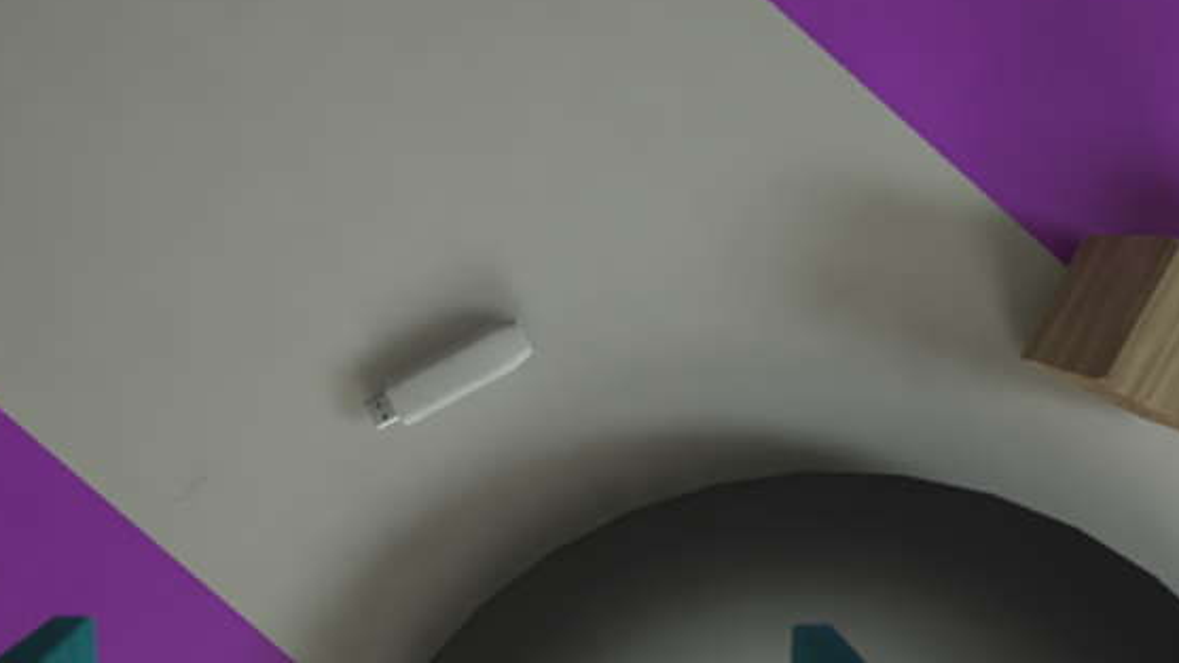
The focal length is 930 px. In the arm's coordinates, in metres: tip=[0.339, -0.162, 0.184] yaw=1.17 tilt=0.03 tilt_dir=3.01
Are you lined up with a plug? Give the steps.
Plug: pixel (449, 373)
Where the gripper would land: (491, 427)
Offset right in the image ≈ -0.011 m
Offset up in the image ≈ 0.016 m
Image right, in the arm's axes = (cos(yaw), sin(yaw)) = (cos(1.17), sin(1.17)) = (0.390, 0.921)
Image up, in the arm's axes = (-sin(yaw), cos(yaw)) = (-0.921, 0.390)
Move = offset right × image right + offset up × image up = -0.011 × (0.390, 0.921) + 0.016 × (-0.921, 0.390) = (-0.019, -0.004) m
Goal = tip + move = (0.339, -0.162) + (-0.019, -0.004) = (0.320, -0.166) m
Distance to move = √((-0.019)² + (-0.004)²) = 0.019 m
Lined up (within 0.02 m)? 0.019 < 0.02, so yes
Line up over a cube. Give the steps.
Cube: pixel (1122, 327)
Where the gripper would land: (491, 427)
Offset right in the image ≈ 0.141 m
Offset up in the image ≈ 0.031 m
Image right, in the arm's axes = (cos(yaw), sin(yaw)) = (cos(1.17), sin(1.17)) = (0.390, 0.921)
Image up, in the arm's axes = (-sin(yaw), cos(yaw)) = (-0.921, 0.390)
Move = offset right × image right + offset up × image up = 0.141 × (0.390, 0.921) + 0.031 × (-0.921, 0.390) = (0.026, 0.142) m
Goal = tip + move = (0.339, -0.162) + (0.026, 0.142) = (0.365, -0.020) m
Distance to move = √(0.026² + 0.142²) = 0.144 m
Lined up already (within 0.02 m)? 0.144 ≥ 0.02, so no
